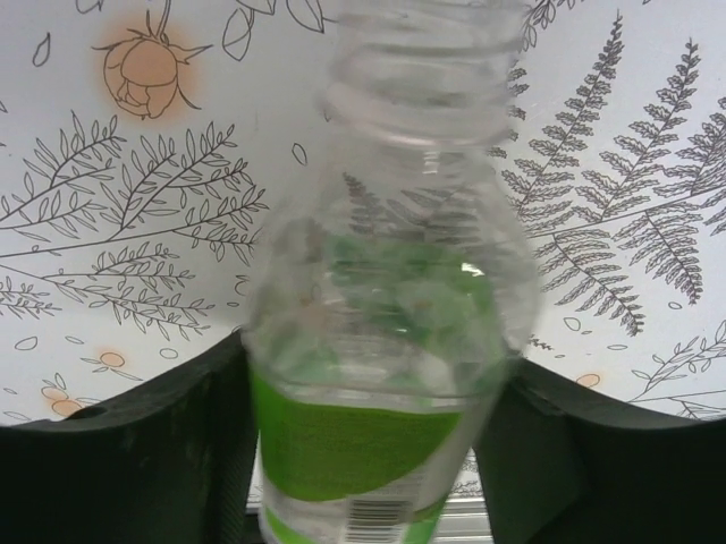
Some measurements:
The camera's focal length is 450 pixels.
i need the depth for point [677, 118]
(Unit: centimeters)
10.6 cm
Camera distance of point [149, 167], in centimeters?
11.6 cm
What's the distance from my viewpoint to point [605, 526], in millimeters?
57 mm
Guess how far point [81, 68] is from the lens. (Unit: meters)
0.101 m
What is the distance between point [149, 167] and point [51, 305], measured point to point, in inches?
2.7 in
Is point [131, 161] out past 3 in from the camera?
yes
